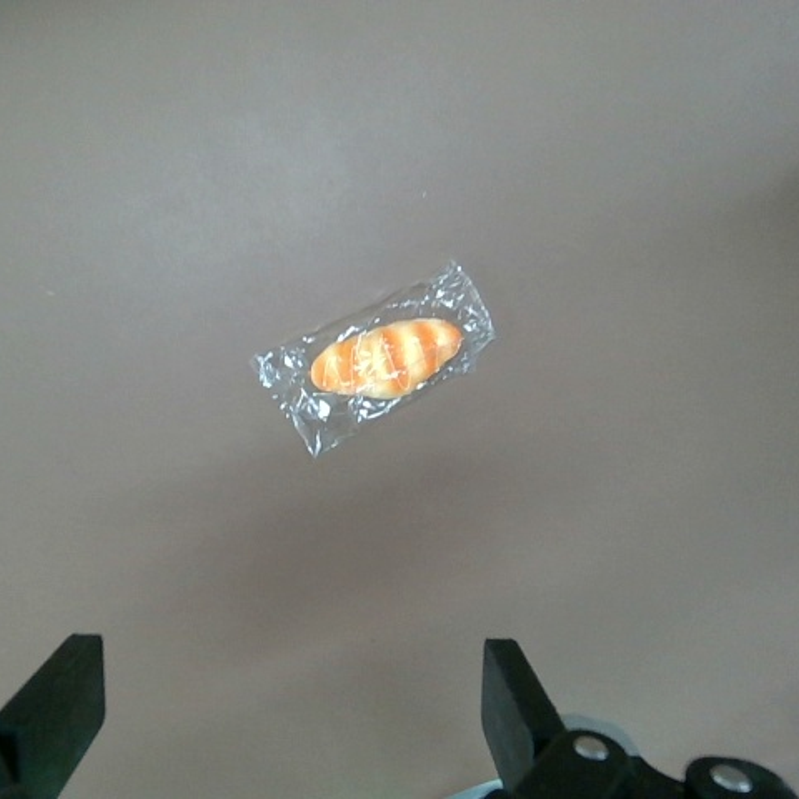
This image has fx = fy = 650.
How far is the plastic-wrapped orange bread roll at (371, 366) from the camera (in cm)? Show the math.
Physical size ≈ 13.3 cm
Opposite edges: (313, 381), (460, 344)
Size in pixels = √((460 − 313)² + (381 − 344)²) = 152 px
Depth = focal length × physical size / size in pixels = 650 × 13.3 / 152 = 56.9 cm
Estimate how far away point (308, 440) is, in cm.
59.2
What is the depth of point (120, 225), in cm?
55.1
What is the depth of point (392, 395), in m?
0.581
